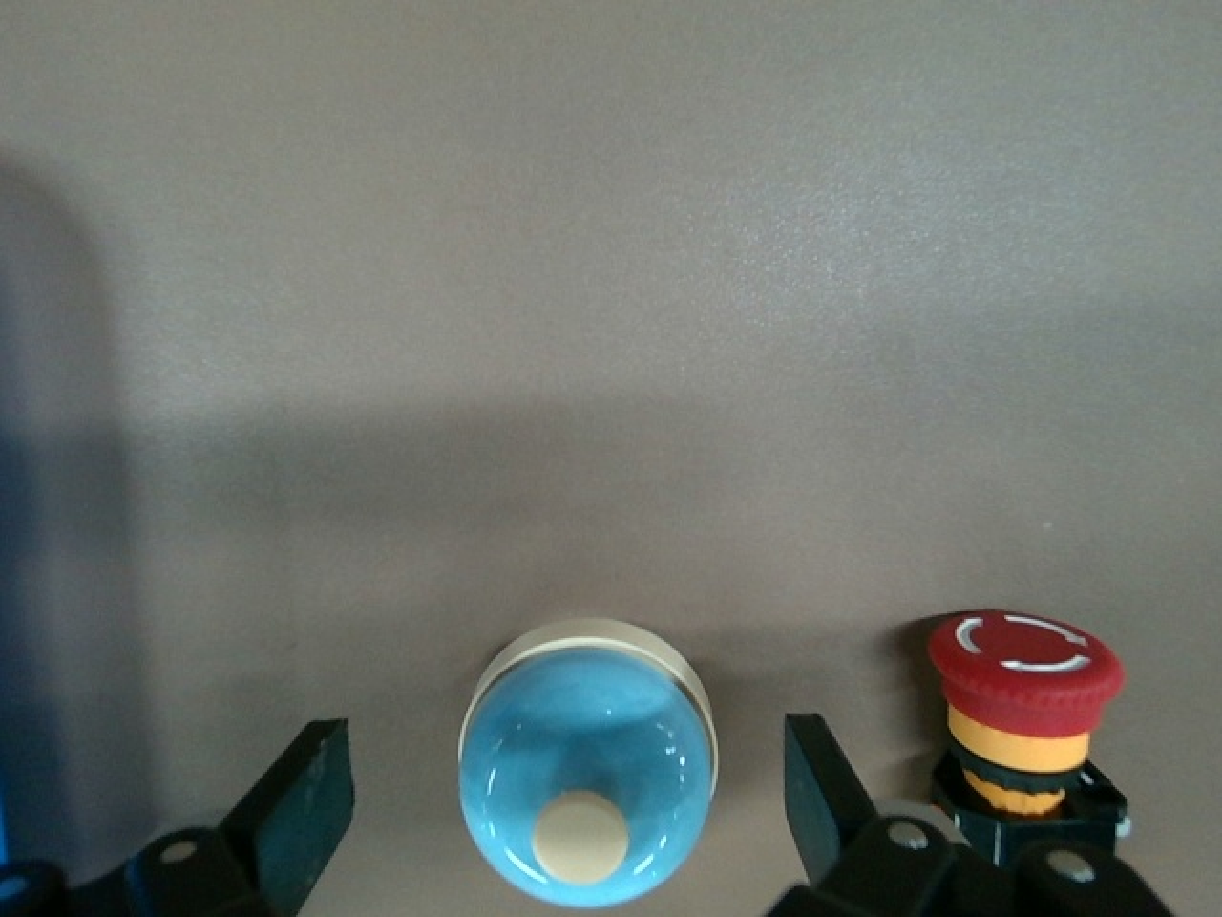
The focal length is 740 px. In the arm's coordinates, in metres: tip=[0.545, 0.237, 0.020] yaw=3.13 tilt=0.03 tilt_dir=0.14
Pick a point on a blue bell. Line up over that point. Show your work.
Blue bell: at (589, 765)
Going straight down, the gripper lands at: (566, 730)
Offset right in the image ≈ 0.006 m
Offset up in the image ≈ -0.004 m
Image right, in the arm's axes = (cos(yaw), sin(yaw)) = (cos(3.13), sin(3.13)) = (-1.000, 0.012)
Image up, in the arm's axes = (-sin(yaw), cos(yaw)) = (-0.012, -1.000)
Move = offset right × image right + offset up × image up = 0.006 × (-1.000, 0.012) + (-0.004) × (-0.012, -1.000) = (-0.006, 0.004) m
New position = tip + move = (0.545, 0.237) + (-0.006, 0.004) = (0.539, 0.241) m
Length of the move = √((-0.006)² + 0.004²) = 0.007 m
Lined up before moving (within 0.02 m)? 0.007 < 0.02, so yes
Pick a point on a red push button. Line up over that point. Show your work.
Red push button: at (1026, 717)
Going straight down, the gripper lands at: (566, 730)
Offset right in the image ≈ 0.097 m
Offset up in the image ≈ 0.006 m
Image right, in the arm's axes = (cos(yaw), sin(yaw)) = (cos(3.13), sin(3.13)) = (-1.000, 0.012)
Image up, in the arm's axes = (-sin(yaw), cos(yaw)) = (-0.012, -1.000)
Move = offset right × image right + offset up × image up = 0.097 × (-1.000, 0.012) + 0.006 × (-0.012, -1.000) = (-0.097, -0.005) m
New position = tip + move = (0.545, 0.237) + (-0.097, -0.005) = (0.448, 0.232) m
Length of the move = √((-0.097)² + (-0.005)²) = 0.097 m
Lined up before moving (within 0.02 m)? 0.097 ≥ 0.02, so no
